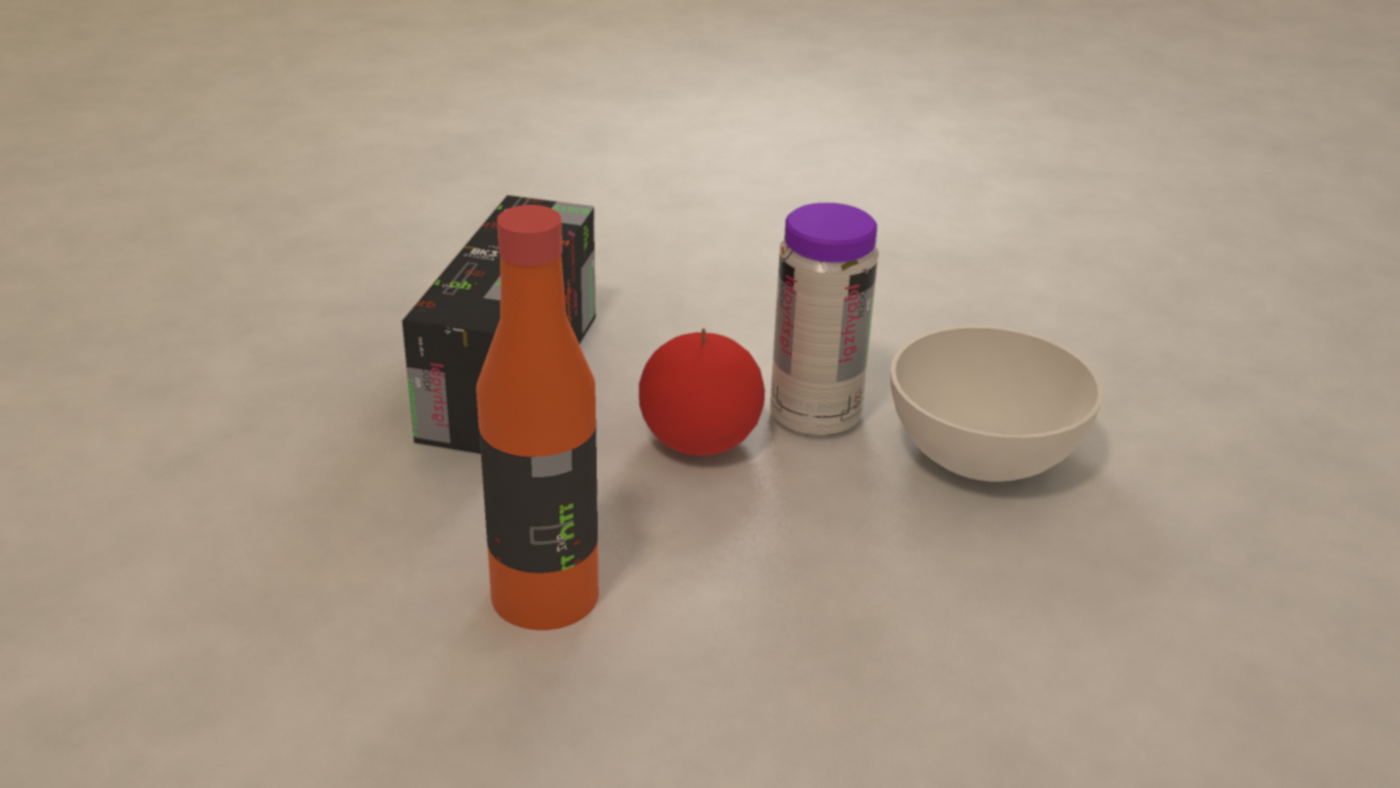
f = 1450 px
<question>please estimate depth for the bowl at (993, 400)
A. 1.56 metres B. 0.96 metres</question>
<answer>B</answer>
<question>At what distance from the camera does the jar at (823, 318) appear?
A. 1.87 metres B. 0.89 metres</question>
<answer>B</answer>
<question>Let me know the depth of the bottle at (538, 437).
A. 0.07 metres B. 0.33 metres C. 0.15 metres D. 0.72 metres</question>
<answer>D</answer>
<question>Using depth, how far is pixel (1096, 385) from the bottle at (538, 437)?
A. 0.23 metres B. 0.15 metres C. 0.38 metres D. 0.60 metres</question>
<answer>C</answer>
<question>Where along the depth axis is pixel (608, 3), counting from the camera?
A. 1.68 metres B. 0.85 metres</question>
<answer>A</answer>
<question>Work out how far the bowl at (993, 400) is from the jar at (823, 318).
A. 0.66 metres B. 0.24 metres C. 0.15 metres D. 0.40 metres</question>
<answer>C</answer>
